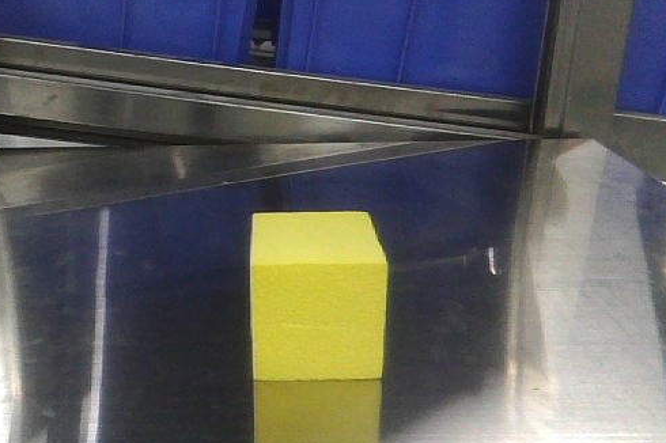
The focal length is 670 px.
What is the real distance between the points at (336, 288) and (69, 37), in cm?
56.4
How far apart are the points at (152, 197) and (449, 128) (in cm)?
32.9
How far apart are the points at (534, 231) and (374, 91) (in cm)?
22.7
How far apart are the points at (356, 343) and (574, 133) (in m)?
0.474
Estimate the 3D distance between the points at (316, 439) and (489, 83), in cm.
53.8
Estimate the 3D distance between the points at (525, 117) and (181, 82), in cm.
36.4
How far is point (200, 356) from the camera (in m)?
0.334
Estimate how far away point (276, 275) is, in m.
0.290
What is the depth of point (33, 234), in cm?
83.3
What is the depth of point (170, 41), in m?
0.738
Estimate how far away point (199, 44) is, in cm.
73.7
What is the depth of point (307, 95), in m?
0.705
